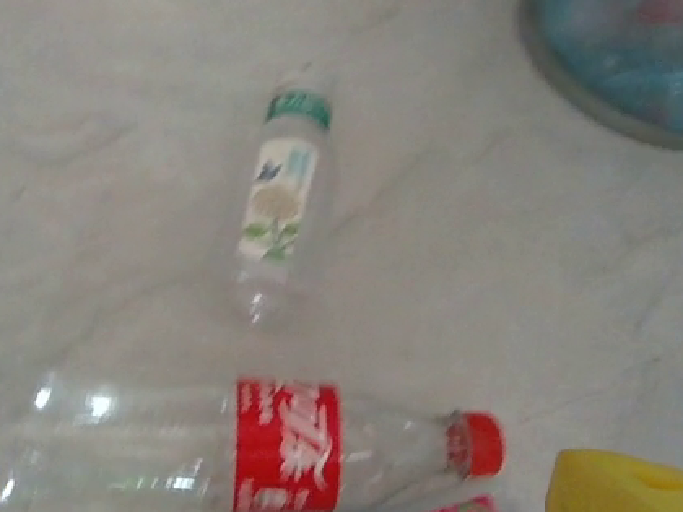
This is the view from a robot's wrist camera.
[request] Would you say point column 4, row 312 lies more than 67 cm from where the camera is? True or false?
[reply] false
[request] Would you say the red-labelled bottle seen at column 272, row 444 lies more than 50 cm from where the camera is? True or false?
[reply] false
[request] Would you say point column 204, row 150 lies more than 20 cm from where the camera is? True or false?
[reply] true
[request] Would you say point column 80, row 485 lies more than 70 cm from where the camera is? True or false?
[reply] false
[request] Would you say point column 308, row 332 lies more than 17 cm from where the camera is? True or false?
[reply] true
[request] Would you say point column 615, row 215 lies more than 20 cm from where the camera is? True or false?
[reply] true
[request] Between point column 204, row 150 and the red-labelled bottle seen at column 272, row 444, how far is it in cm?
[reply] approximately 20.9 cm
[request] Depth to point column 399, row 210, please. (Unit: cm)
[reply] approximately 41.3 cm
